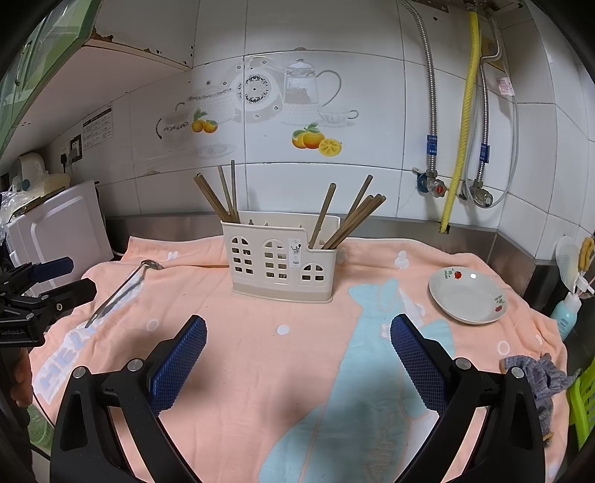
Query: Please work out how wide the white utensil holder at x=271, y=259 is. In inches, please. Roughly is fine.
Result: roughly 7 in
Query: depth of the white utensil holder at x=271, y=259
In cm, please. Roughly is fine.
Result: roughly 37 cm
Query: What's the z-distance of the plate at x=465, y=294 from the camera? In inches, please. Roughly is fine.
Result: roughly 15 in
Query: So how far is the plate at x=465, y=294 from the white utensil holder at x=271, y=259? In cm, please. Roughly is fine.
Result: roughly 40 cm
